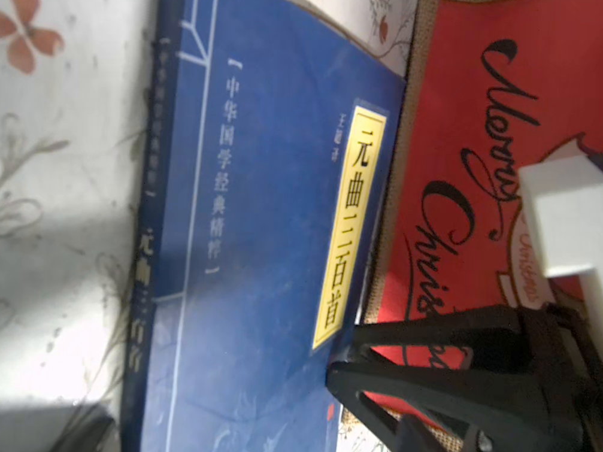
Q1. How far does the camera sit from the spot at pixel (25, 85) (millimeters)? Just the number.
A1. 61

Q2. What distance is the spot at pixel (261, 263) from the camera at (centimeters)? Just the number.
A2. 11.8

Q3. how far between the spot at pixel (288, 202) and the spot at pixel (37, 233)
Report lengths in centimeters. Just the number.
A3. 7.3

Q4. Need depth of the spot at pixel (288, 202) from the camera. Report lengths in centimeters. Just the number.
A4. 12.6

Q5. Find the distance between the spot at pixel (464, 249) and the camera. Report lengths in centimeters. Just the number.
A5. 22.2

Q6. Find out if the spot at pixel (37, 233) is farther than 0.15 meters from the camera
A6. No

